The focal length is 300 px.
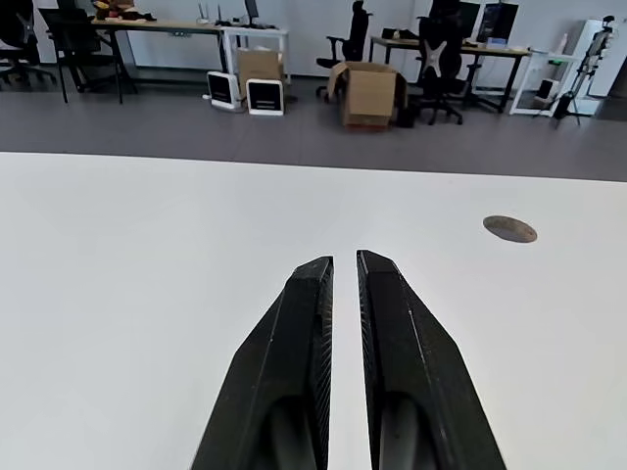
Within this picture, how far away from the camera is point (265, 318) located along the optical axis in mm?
67

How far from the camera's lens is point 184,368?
202 millimetres

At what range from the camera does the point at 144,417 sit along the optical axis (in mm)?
180

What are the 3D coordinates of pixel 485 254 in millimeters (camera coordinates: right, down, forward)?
(176, 3, 323)

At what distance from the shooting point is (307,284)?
0.245 ft

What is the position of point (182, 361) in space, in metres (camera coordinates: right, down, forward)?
(-0.097, 0.076, 0.205)

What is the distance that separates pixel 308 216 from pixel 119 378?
0.234m

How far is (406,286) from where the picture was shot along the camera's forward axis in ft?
0.239

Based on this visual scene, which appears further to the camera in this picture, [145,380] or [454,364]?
[145,380]

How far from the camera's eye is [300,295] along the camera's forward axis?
0.233ft

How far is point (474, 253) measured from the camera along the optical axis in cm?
32.3

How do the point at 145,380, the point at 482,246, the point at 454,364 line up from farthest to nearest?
the point at 482,246, the point at 145,380, the point at 454,364

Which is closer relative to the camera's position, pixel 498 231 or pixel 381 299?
pixel 381 299

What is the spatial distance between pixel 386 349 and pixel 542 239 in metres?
0.385

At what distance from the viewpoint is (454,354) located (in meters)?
0.060

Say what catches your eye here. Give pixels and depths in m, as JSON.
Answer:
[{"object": "disc", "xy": [509, 227], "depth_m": 0.366}]

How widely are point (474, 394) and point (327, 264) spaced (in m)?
0.047
